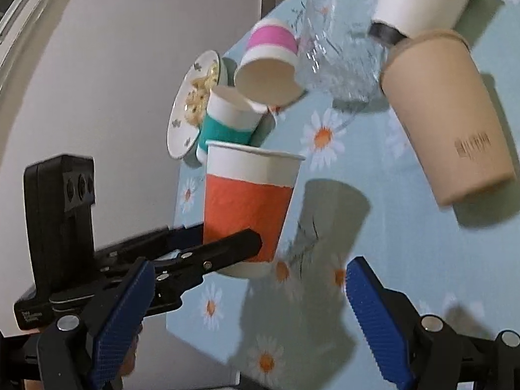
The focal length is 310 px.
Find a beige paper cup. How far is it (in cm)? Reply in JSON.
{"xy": [431, 82], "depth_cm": 13.4}
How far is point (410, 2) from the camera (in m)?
0.15
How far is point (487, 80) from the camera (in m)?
0.15
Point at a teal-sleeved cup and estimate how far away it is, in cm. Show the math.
Pixel: (232, 118)
Edges: (203, 121), (252, 133)
Span in pixels = √((252 - 203)² + (133 - 121)²) = 50 px
Physical span ≈ 6.0 cm
Depth = focal length · physical span / span in pixels = 310 · 6.0 / 50 = 37.2 cm
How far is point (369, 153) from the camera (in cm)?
23.6
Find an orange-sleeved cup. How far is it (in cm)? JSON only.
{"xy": [249, 181], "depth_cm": 20.7}
